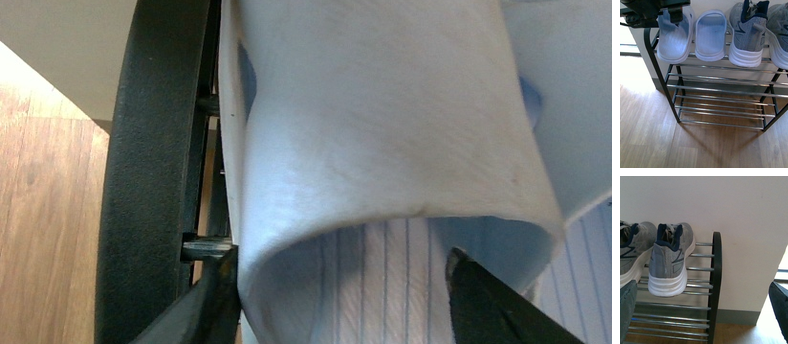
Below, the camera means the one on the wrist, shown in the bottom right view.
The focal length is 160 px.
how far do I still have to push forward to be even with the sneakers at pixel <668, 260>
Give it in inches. The sneakers at pixel <668, 260>: 7.1 inches.
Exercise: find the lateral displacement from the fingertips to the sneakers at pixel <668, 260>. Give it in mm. It's 50 millimetres to the left.
